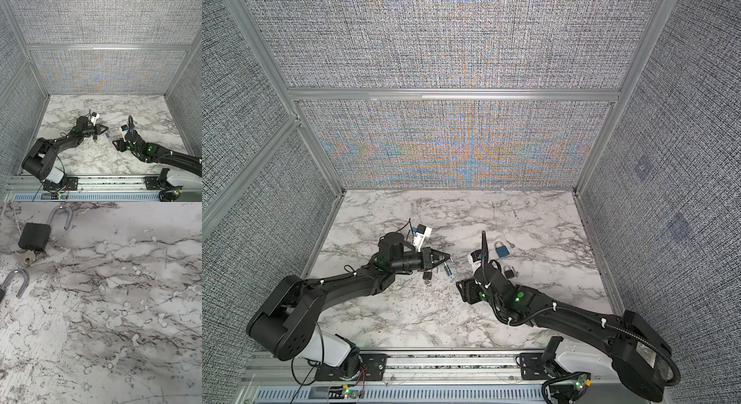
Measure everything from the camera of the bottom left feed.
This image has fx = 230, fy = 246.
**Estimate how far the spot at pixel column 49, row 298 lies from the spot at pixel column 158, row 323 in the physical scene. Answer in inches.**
It's about 4.1 inches.

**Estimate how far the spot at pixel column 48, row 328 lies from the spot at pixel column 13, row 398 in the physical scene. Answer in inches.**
It's about 2.9 inches.

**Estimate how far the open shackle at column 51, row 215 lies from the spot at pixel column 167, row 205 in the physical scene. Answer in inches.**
It's about 4.7 inches.

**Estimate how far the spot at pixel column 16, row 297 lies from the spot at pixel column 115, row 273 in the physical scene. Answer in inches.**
It's about 4.2 inches.

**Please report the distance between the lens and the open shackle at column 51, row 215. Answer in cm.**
I'd estimate 26.9 centimetres.

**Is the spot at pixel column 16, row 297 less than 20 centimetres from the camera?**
no

